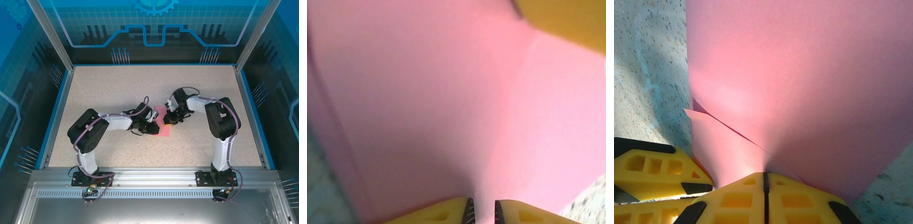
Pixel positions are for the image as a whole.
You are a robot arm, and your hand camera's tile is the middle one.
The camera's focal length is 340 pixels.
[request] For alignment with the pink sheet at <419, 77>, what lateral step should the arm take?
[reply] 0.016 m left
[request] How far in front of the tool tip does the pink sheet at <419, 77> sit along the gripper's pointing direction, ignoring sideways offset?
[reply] 0.006 m
